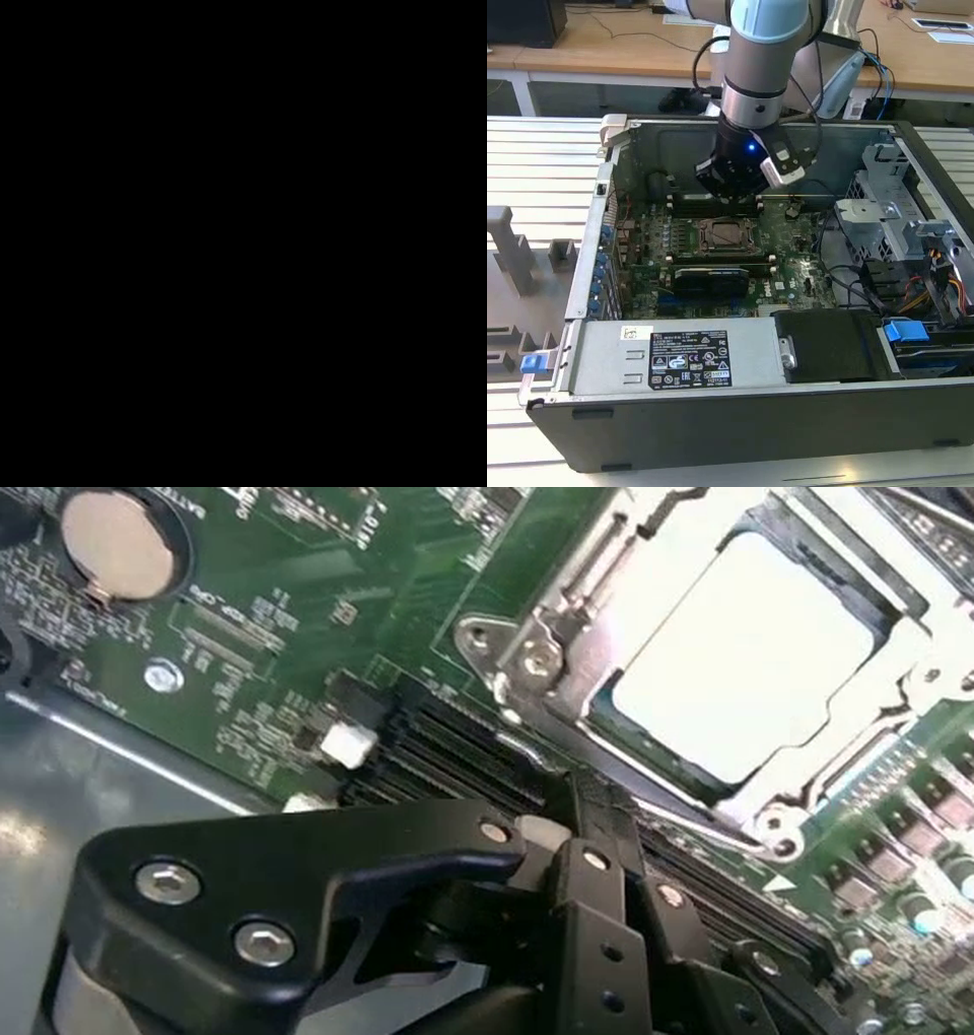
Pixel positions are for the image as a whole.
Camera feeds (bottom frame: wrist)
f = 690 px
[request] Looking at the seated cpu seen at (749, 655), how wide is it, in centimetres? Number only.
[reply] 4.4
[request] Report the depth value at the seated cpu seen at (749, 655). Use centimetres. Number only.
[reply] 13.8
